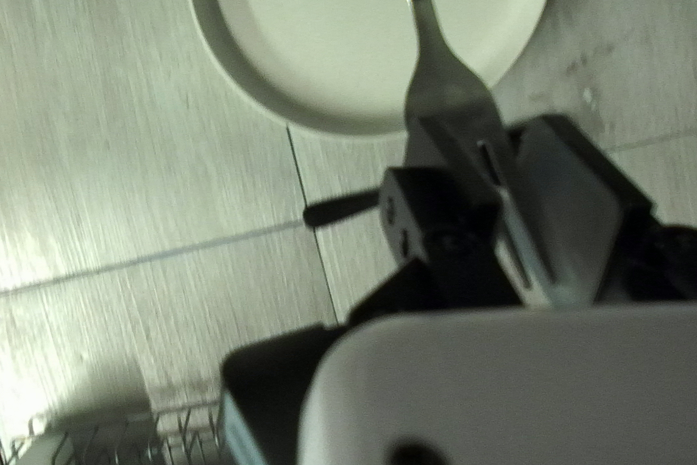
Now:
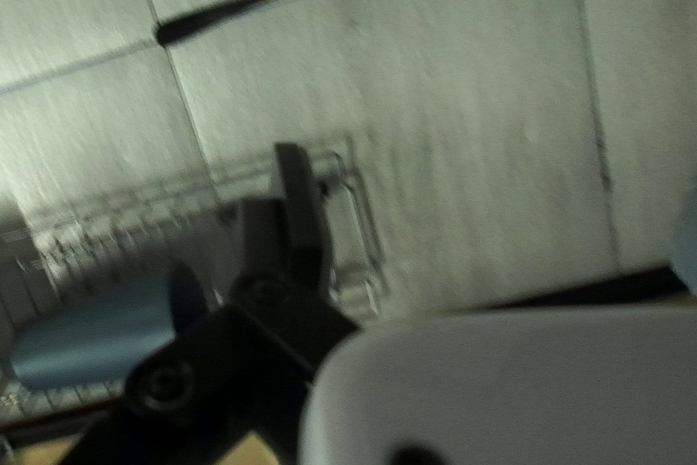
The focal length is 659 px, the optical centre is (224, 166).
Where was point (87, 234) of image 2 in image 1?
[213, 422]
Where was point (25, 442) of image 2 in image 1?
out of view
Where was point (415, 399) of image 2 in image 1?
on the gripper
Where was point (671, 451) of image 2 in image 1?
on the gripper
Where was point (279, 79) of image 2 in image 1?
hidden
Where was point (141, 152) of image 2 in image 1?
hidden
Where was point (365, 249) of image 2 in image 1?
hidden
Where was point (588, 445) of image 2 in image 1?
on the gripper
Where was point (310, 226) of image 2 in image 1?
on the gripper
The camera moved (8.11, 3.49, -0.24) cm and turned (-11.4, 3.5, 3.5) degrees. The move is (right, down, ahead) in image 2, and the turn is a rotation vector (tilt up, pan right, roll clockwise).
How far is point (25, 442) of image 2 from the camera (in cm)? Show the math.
In image 1: out of view, so can't triangulate
Depth by eye ≈ 56.3 cm
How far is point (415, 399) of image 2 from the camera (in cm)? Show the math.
In image 1: it moves with the camera, so can't triangulate
Depth by eye ≈ 7.4 cm
